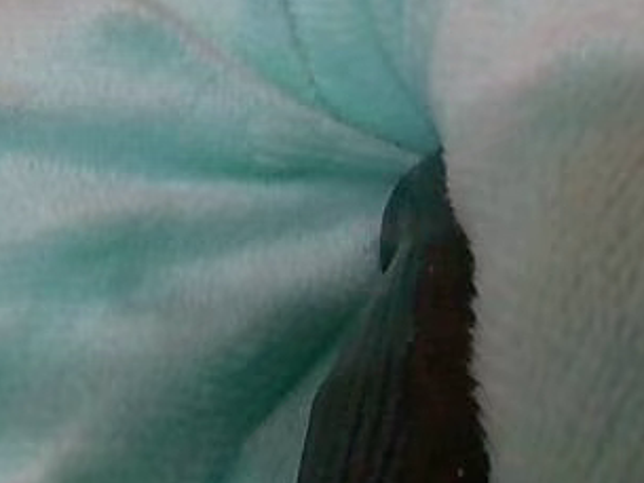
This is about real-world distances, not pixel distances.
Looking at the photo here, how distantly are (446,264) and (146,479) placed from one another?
39 mm

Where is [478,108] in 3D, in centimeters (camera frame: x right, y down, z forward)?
(1.2, -1.0, 6.3)

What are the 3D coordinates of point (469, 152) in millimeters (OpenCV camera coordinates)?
(11, -7, 64)

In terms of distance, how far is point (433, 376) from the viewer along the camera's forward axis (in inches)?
2.45

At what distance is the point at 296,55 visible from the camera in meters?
0.102

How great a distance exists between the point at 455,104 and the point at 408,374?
21 mm

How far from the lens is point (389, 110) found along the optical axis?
98mm

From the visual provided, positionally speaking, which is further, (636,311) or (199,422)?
(199,422)

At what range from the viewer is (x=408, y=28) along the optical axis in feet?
0.287

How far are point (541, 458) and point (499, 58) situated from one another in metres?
0.029

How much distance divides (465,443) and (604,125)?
0.079ft

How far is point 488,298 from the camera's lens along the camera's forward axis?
0.062 m

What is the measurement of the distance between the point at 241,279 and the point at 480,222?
0.038m

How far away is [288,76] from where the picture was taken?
103 mm

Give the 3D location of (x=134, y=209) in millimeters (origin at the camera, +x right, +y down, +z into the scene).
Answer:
(-20, -4, 95)

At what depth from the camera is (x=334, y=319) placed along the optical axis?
0.318 ft

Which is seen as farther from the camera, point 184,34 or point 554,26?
point 184,34

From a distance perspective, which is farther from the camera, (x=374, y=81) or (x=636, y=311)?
(x=374, y=81)

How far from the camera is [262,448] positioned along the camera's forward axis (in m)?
0.092

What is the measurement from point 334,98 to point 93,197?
29 mm

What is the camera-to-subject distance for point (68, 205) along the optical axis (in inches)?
3.68
